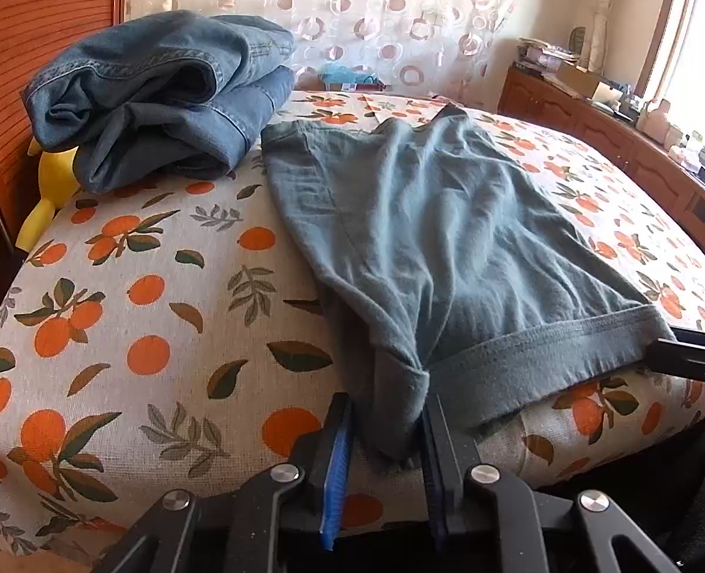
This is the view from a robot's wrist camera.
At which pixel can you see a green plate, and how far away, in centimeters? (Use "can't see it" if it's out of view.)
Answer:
can't see it
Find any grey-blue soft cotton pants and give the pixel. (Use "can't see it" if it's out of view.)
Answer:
(442, 253)
